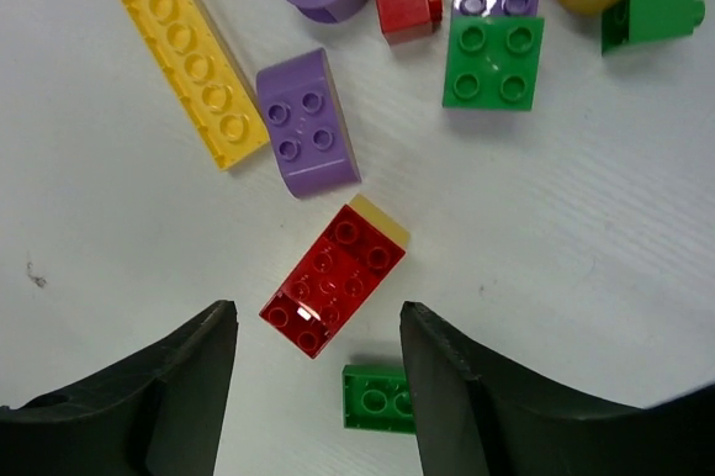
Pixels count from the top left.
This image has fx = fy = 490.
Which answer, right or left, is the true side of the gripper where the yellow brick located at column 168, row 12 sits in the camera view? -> Left.
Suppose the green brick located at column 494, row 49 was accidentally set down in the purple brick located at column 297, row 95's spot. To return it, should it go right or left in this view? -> Right.
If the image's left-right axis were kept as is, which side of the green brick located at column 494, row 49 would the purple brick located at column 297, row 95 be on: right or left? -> Left.
